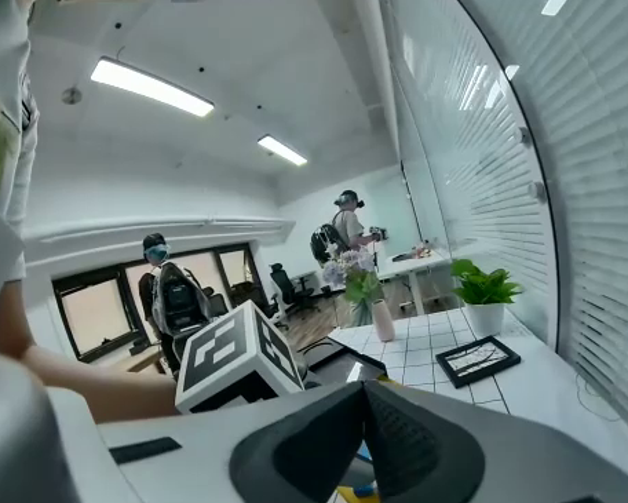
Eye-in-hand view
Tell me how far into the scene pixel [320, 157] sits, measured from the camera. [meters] 4.547 m
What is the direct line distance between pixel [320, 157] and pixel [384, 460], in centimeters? 498.4 cm
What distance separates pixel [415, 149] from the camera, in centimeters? 161.6 cm
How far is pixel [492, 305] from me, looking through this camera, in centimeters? 35.0 cm
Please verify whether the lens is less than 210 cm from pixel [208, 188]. no
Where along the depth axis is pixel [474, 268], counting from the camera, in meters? 0.412 m
